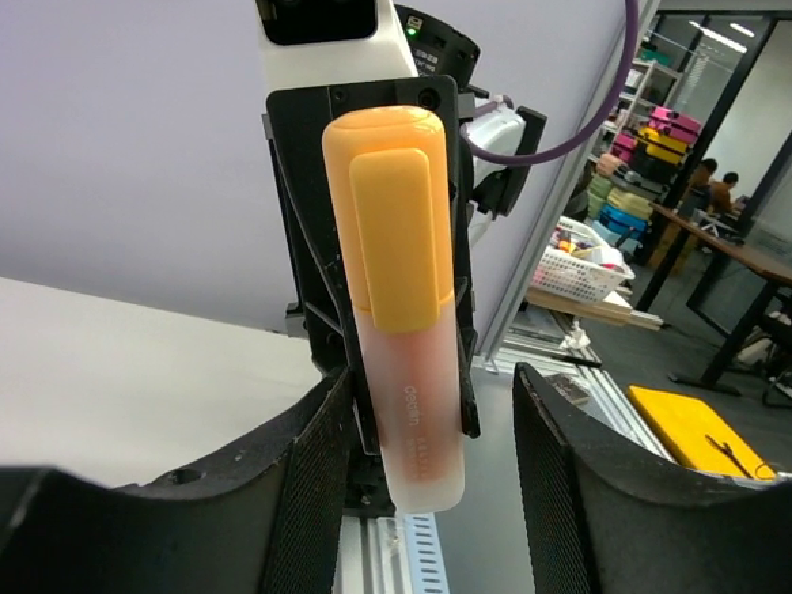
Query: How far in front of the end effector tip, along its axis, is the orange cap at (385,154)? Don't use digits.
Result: five millimetres
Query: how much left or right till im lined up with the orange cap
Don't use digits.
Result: eight millimetres left
